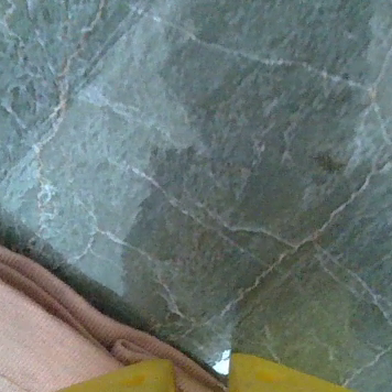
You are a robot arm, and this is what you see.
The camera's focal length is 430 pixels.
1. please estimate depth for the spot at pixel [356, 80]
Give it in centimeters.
About 7.0 cm
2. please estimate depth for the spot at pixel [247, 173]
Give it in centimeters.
About 7.8 cm
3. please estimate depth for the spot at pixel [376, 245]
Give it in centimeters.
About 7.8 cm
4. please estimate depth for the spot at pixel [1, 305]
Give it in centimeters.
About 8.9 cm
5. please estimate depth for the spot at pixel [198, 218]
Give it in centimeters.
About 8.2 cm
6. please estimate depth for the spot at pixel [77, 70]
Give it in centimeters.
About 7.7 cm
